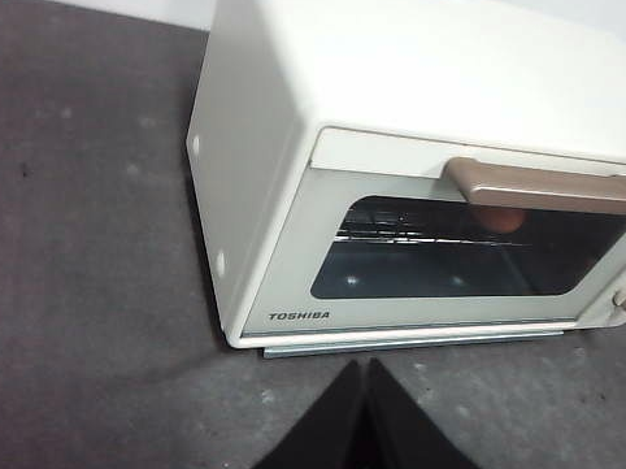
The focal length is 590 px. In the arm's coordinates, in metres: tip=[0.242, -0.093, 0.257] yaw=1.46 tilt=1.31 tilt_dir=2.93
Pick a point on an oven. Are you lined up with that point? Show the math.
Oven: pixel (460, 77)
Where the gripper would land if it went straight down: below the image
Offset right in the image ≈ 0.063 m
Offset up in the image ≈ 0.246 m
Image right, in the arm's axes = (cos(yaw), sin(yaw)) = (cos(1.46), sin(1.46)) = (0.111, 0.994)
Image up, in the arm's axes = (-sin(yaw), cos(yaw)) = (-0.994, 0.111)
Move = offset right · image right + offset up · image up = 0.063 · (0.111, 0.994) + 0.246 · (-0.994, 0.111) = (-0.238, 0.090) m
Target = tip + move = (0.242, -0.093) + (-0.238, 0.090) = (0.004, -0.003) m
Length of the move = √((-0.238)² + 0.090²) = 0.254 m
Lined up (within 0.02 m)? 0.254 ≥ 0.02, so no
